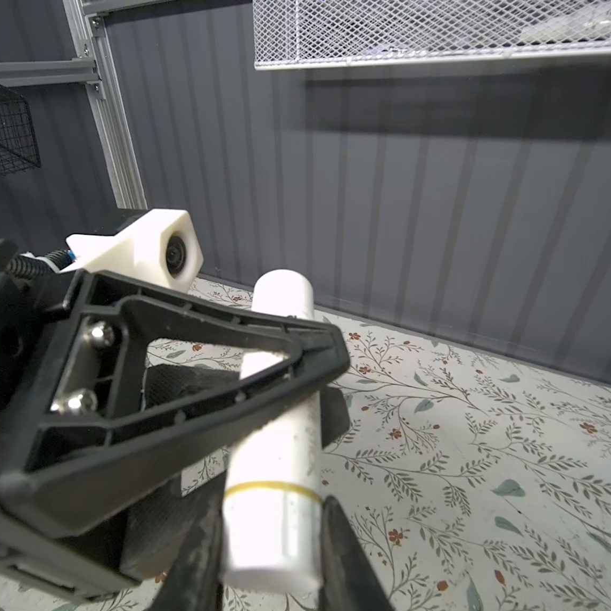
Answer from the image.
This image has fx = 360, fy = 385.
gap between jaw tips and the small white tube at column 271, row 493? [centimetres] The small white tube at column 271, row 493 lies roughly 1.8 cm from the fingertips.
